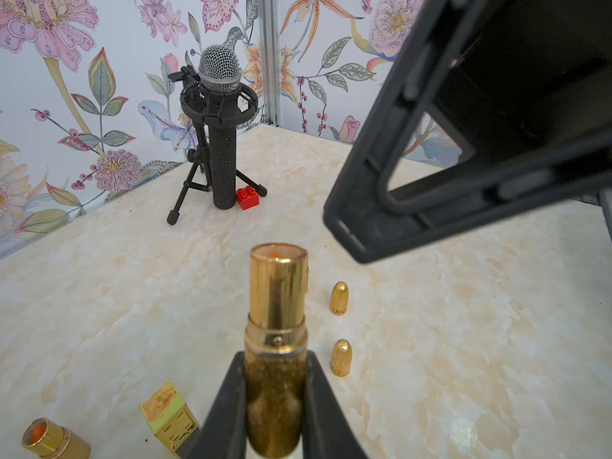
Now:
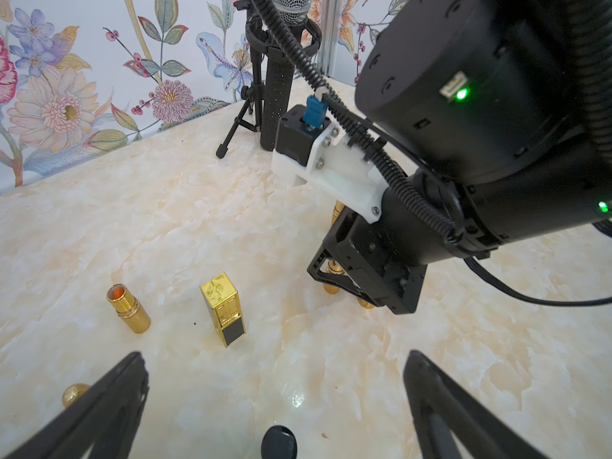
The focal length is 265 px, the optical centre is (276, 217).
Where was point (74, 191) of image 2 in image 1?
[0, 290]
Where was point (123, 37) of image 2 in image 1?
[56, 116]
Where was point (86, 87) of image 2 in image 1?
[15, 170]
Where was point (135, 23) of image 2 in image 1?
[68, 100]
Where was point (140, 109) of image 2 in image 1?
[81, 184]
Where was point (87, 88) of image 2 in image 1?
[16, 172]
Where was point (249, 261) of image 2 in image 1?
[208, 343]
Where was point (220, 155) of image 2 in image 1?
[171, 222]
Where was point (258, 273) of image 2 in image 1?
[219, 356]
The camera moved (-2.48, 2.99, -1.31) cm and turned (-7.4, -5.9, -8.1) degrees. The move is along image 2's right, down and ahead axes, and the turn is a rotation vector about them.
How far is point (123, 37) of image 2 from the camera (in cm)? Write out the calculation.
Same point in image 1: (56, 116)
Lens distortion: small, but non-square pixels can throw off triangulation
Depth ≈ 44.8 cm
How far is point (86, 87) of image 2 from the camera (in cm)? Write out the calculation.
Same point in image 1: (15, 170)
Lens distortion: small, but non-square pixels can throw off triangulation
Depth ≈ 44.6 cm
